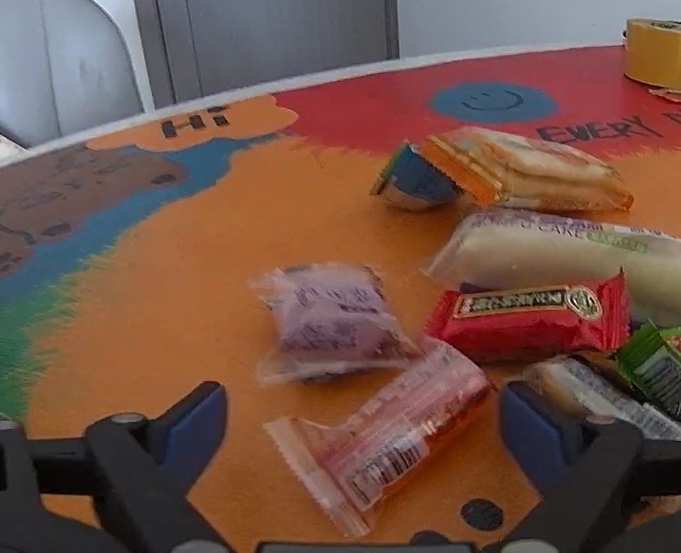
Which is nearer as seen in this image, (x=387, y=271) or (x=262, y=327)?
(x=262, y=327)

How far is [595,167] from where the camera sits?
24.6 centimetres

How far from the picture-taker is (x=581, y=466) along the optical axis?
0.081m

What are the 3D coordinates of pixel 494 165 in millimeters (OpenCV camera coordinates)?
(63, -45, 222)

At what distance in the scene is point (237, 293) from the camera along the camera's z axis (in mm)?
239

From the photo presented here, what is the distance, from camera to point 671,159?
0.306m

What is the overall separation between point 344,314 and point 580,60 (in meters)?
0.433

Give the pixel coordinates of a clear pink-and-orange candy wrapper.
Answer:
[385,451]

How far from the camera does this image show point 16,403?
193 millimetres

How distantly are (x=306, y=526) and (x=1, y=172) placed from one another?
38.9 cm

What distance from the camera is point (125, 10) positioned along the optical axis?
1.574m

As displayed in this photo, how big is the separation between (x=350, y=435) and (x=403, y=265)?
10.7cm

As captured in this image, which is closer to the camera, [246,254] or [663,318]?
[663,318]

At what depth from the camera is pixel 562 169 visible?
232 mm

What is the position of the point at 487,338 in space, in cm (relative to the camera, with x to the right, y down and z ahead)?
(4.8, 2.1, 18.1)

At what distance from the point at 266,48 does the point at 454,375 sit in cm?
186.4

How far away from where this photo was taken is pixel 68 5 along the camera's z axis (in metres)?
0.735

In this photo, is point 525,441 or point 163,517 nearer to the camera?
point 163,517
